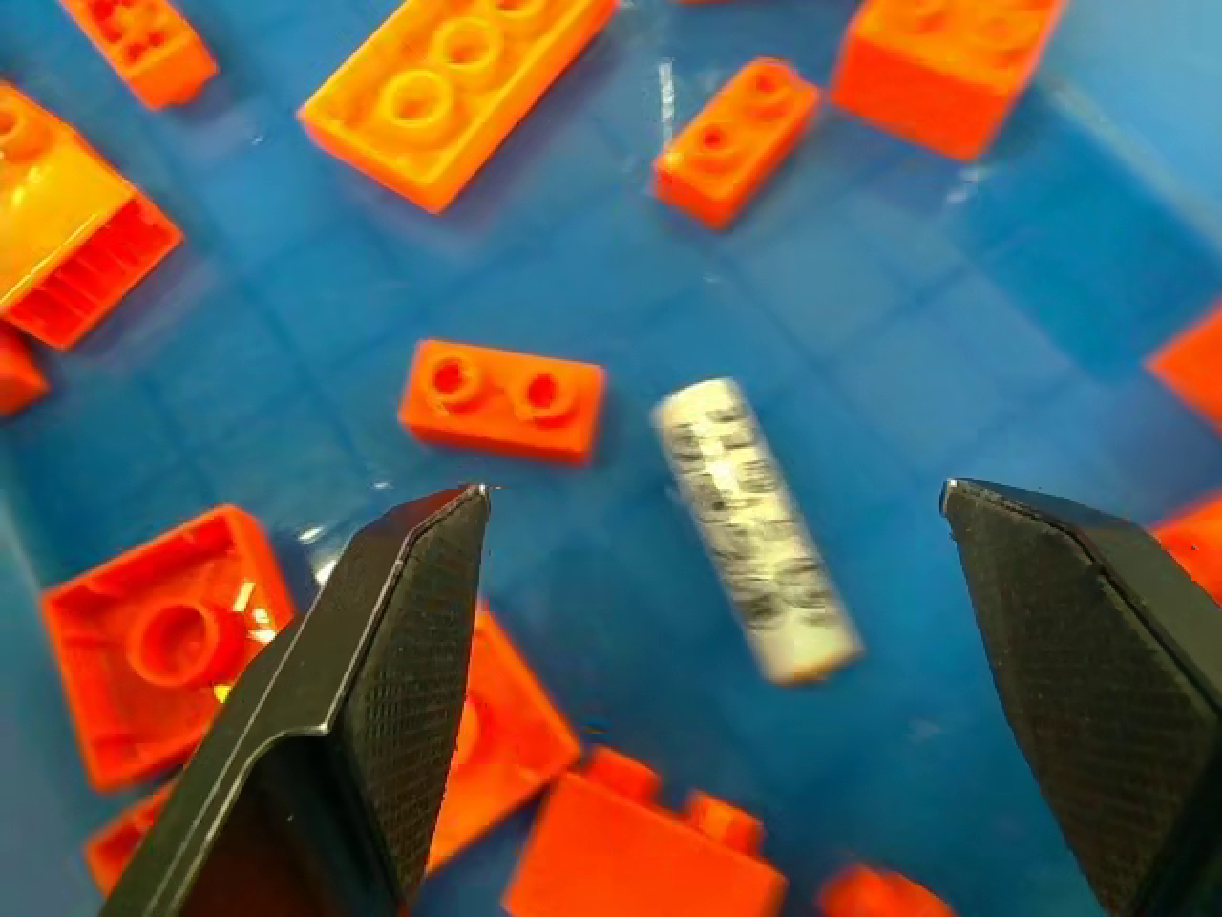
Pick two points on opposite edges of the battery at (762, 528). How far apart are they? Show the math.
Real size ≈ 1.6 cm
Edges: (709, 553), (797, 513)
Size in pixels = sqrt((797 - 709)^2 + (553 - 513)^2) = 97 px
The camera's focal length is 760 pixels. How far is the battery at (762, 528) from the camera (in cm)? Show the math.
Distance = focal length * real size / size in pixels = 760 * 1.6 / 97 = 12.5 cm
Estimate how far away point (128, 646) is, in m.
0.113
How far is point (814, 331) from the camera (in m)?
0.146
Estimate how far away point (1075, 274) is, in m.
0.148
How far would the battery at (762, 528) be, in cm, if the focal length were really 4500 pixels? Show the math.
Distance = focal length * real size / size in pixels = 4500 * 1.6 / 97 = 74.2 cm
